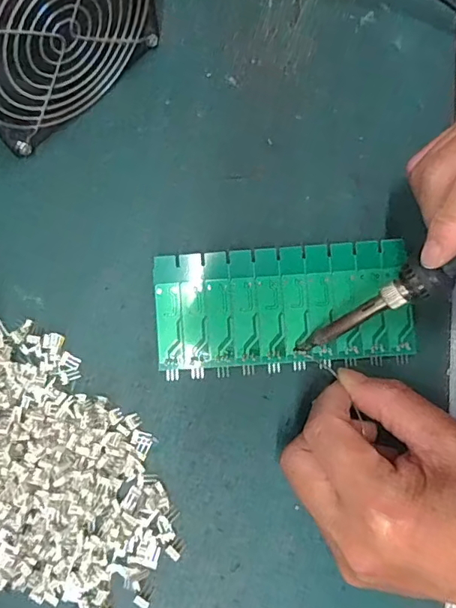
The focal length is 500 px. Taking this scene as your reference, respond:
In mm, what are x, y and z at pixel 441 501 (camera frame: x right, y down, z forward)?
(82, 76, 201)

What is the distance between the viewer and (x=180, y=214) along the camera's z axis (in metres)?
0.294

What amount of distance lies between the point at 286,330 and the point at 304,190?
8.7cm

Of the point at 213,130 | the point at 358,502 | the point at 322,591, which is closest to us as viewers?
the point at 358,502

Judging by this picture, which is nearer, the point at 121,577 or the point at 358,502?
the point at 358,502

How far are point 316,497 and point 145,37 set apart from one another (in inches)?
10.88

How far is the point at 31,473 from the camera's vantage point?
252 mm

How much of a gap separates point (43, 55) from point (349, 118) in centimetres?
17.9

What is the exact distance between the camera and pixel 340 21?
0.317m

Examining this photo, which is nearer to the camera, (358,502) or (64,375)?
(358,502)

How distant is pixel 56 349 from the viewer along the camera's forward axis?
0.271 meters

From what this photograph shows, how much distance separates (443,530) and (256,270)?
0.479 feet

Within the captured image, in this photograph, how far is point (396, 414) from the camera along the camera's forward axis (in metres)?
0.230

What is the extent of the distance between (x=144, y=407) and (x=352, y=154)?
0.630ft

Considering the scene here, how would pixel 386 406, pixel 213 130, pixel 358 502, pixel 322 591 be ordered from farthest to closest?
1. pixel 213 130
2. pixel 322 591
3. pixel 386 406
4. pixel 358 502

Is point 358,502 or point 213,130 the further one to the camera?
point 213,130

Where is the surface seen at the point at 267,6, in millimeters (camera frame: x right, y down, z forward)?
(25, -194, 317)

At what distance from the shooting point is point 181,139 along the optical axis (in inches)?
11.88

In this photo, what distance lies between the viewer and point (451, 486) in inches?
8.12

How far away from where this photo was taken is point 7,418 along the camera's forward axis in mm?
262

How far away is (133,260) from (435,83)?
0.701 feet

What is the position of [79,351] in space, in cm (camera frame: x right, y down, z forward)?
(-8.4, 2.6, 27.4)

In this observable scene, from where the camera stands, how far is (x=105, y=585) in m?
0.252
